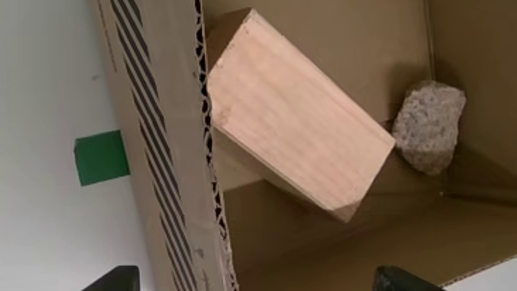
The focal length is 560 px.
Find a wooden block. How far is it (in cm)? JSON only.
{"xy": [315, 144], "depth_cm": 32.5}
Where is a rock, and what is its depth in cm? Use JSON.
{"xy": [425, 129], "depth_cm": 38.4}
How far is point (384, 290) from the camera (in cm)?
9.9
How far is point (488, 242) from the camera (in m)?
0.333
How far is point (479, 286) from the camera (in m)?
0.472
